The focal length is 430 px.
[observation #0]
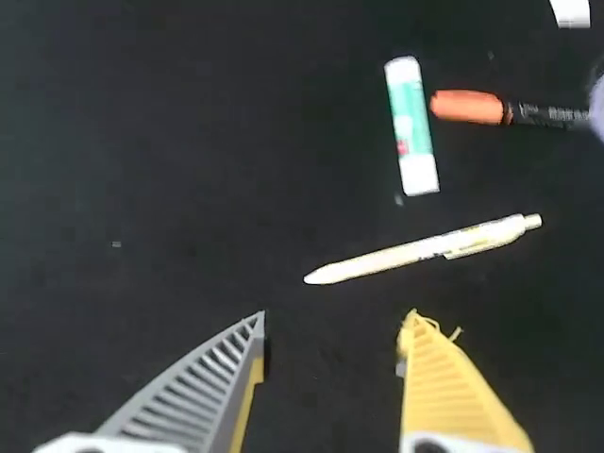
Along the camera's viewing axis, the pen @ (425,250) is 26.9 centimetres out.
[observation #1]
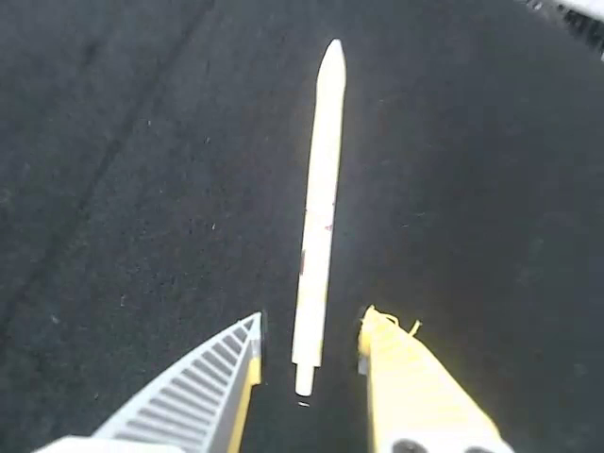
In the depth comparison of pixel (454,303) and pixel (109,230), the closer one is pixel (109,230).
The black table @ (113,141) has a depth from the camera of 15.4 centimetres.
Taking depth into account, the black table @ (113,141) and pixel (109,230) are 3.2 centimetres apart.
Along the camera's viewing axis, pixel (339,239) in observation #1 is 17.3 centimetres out.
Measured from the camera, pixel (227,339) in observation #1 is 11.6 centimetres away.
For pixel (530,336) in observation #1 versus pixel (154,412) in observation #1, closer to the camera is pixel (154,412) in observation #1.
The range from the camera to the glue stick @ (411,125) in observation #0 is 26.5 centimetres.
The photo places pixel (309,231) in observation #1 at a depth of 16.7 centimetres.
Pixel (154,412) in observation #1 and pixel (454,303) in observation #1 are 14.0 centimetres apart.
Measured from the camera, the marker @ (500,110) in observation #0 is 26.1 centimetres away.
